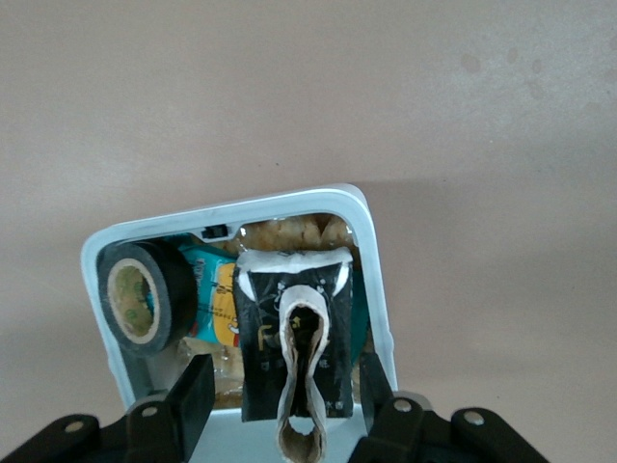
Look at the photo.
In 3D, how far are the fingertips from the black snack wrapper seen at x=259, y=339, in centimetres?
1.8 centimetres
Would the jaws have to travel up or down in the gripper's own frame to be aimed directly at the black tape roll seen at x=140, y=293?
up
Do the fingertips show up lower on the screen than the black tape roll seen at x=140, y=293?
yes
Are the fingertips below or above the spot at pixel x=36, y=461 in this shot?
above
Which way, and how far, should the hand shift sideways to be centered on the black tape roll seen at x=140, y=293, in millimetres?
left 79 millimetres
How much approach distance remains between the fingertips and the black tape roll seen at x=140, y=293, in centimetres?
3.7 centimetres
